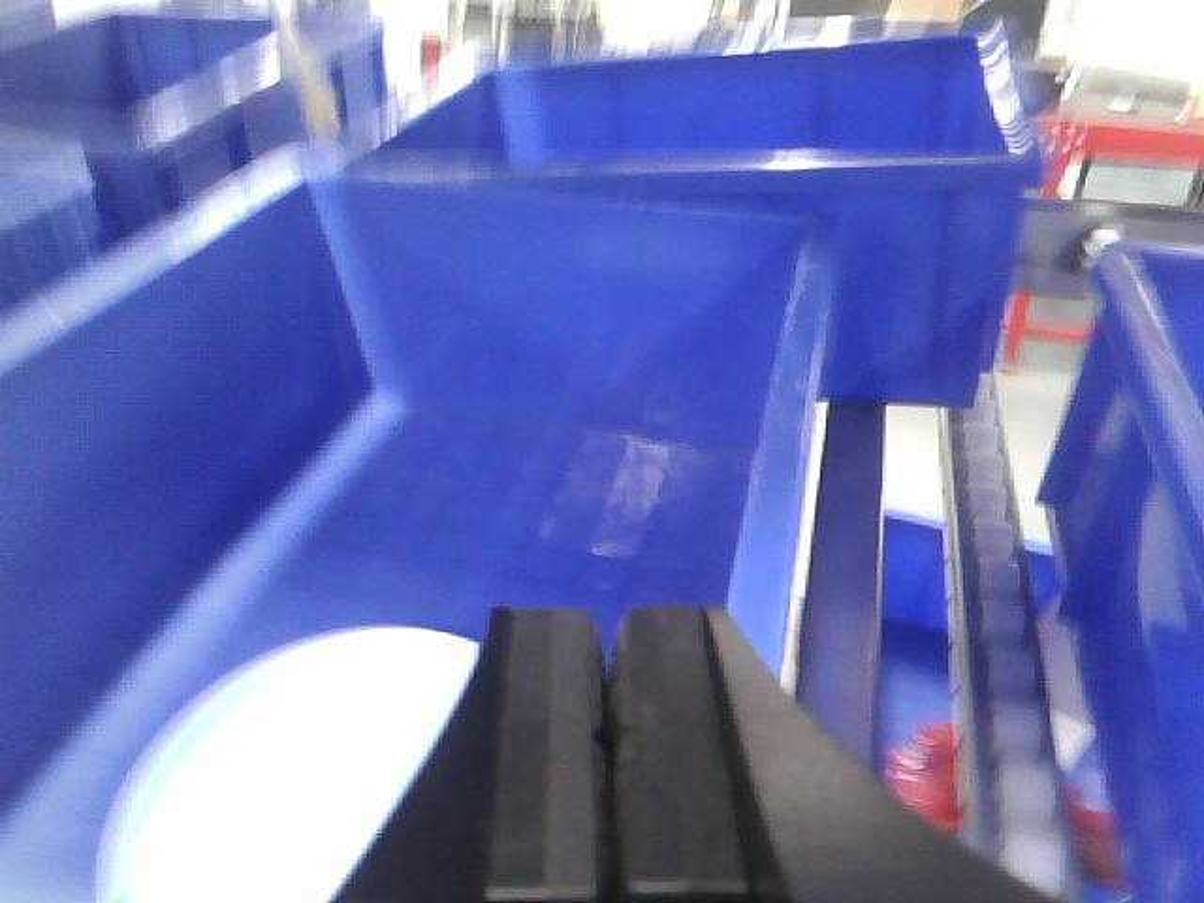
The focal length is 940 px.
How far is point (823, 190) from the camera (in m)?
0.55
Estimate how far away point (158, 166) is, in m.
0.65
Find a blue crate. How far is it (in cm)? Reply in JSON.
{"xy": [1122, 490], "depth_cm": 43.4}
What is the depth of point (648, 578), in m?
0.53
